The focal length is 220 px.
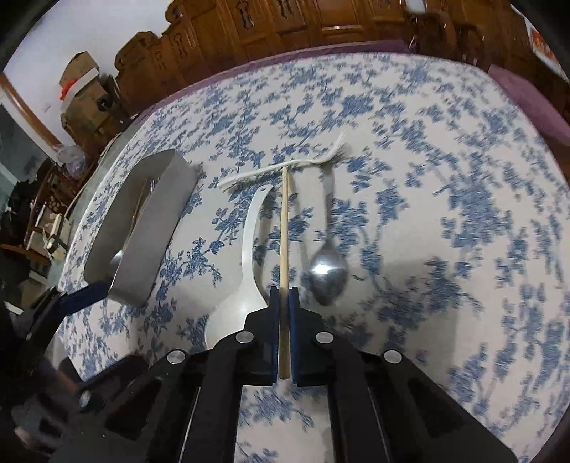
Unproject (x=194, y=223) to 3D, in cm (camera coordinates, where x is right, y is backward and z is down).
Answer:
(-10.5, -24.4, -2.0)

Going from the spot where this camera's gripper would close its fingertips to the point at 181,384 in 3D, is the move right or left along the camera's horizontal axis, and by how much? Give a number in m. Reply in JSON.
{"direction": "left", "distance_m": 0.035}

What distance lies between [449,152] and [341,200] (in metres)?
0.147

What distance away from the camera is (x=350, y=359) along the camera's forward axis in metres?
0.067

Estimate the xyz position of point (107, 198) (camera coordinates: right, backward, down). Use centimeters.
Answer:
(-44.3, -41.2, -10.6)

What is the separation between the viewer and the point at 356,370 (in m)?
0.061

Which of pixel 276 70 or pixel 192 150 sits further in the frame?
pixel 276 70

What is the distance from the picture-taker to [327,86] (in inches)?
12.03

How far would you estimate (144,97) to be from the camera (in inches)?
47.12

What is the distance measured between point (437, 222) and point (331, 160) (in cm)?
12.6

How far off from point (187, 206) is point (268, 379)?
0.822 feet

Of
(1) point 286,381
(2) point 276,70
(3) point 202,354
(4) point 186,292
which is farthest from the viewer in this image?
(2) point 276,70

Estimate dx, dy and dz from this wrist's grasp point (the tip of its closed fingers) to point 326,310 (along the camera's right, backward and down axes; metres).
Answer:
(0.031, -0.028, 0.016)

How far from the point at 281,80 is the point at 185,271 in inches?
16.10

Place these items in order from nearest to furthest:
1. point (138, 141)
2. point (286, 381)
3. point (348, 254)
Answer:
1. point (286, 381)
2. point (348, 254)
3. point (138, 141)

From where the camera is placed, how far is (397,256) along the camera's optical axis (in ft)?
0.513

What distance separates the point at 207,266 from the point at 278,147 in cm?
16.7

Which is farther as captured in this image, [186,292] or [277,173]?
[277,173]

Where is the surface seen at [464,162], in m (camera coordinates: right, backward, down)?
(0.197, -0.168, -0.085)

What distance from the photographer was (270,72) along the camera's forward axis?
418mm

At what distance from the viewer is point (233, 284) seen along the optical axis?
7.54 inches

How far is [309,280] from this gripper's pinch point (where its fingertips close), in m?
0.047

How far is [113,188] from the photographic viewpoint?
422mm

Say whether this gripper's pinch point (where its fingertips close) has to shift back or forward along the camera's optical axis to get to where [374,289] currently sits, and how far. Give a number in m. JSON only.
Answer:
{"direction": "forward", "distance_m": 0.022}

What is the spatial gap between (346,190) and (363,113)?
13.9cm

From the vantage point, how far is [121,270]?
0.182m

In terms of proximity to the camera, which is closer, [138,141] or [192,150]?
[192,150]
